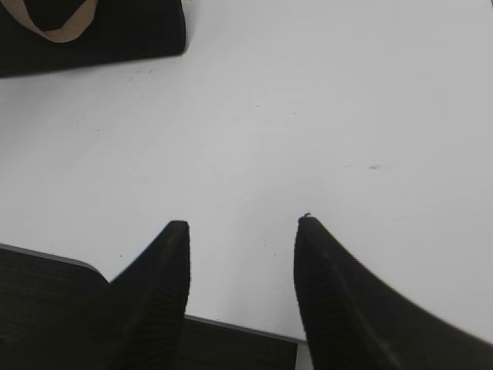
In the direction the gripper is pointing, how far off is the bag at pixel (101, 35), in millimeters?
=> 364
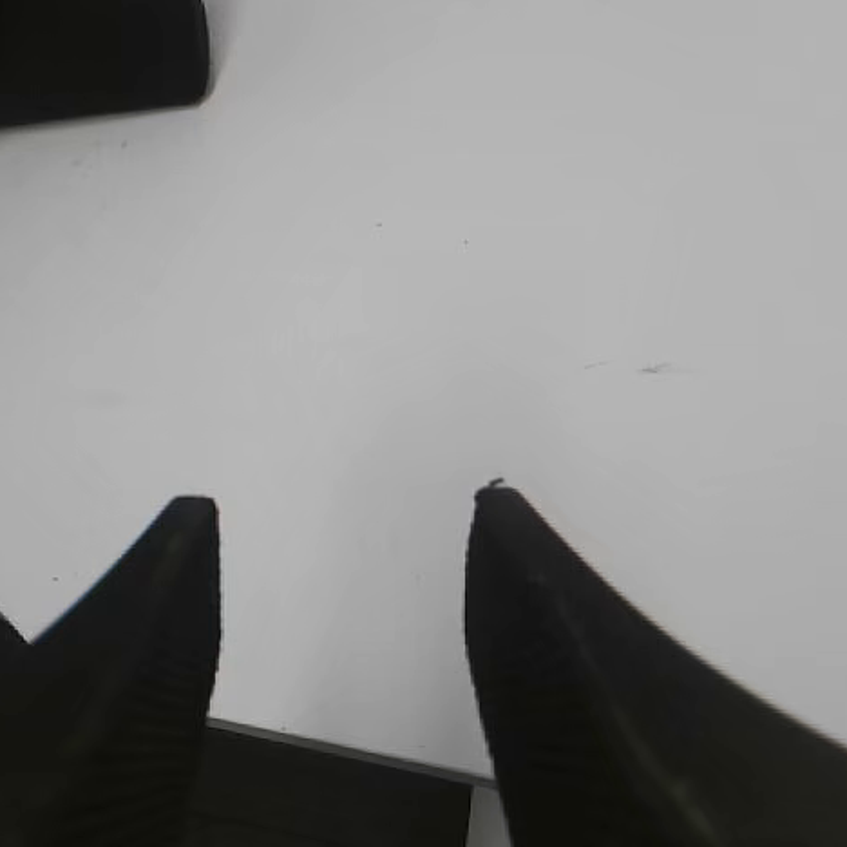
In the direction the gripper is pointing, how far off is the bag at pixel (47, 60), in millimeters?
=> 369
